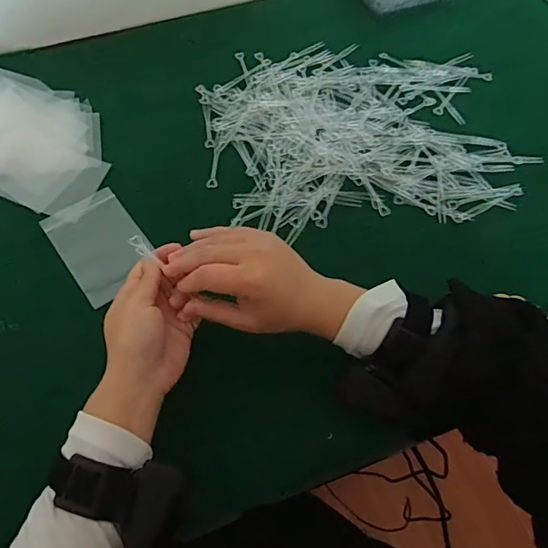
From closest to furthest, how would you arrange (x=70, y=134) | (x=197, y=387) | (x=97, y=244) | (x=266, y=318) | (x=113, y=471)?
(x=113, y=471)
(x=266, y=318)
(x=97, y=244)
(x=70, y=134)
(x=197, y=387)

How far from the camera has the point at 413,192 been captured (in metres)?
0.52

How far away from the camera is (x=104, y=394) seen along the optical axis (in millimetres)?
343

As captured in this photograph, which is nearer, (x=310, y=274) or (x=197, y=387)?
(x=310, y=274)

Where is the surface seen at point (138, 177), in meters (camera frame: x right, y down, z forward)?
(-0.149, -0.106, 0.515)

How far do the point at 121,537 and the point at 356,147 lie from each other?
439mm

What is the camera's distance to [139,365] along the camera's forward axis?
0.34 meters

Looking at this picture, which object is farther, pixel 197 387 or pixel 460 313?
pixel 197 387

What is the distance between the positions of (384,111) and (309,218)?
181 mm

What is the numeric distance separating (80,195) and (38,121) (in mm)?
109

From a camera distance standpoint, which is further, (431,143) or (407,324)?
(431,143)

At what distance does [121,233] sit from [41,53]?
0.980ft

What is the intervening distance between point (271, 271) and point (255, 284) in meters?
0.02

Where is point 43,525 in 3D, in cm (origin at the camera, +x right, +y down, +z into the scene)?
(-15.4, 16.8, 30.2)

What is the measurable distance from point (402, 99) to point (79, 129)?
38.4 centimetres

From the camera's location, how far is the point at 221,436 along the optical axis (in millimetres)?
676

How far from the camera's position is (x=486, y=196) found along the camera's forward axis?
0.52 meters

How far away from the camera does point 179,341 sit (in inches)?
15.32

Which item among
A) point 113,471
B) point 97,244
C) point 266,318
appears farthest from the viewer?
point 97,244

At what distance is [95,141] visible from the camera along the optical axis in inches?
20.88

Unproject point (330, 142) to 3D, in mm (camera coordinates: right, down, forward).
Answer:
(63, -146, 533)

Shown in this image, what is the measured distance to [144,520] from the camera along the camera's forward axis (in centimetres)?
31.5

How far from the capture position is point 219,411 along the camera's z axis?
679 millimetres
